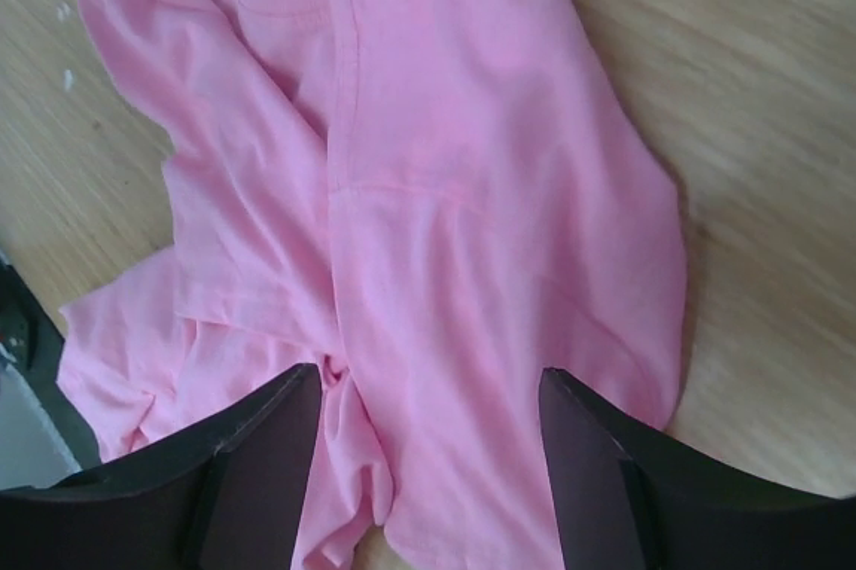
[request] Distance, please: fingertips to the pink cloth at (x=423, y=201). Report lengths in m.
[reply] 0.085 meters
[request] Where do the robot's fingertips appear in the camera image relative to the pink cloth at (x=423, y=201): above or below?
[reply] below
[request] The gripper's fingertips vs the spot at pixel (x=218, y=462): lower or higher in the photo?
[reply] higher
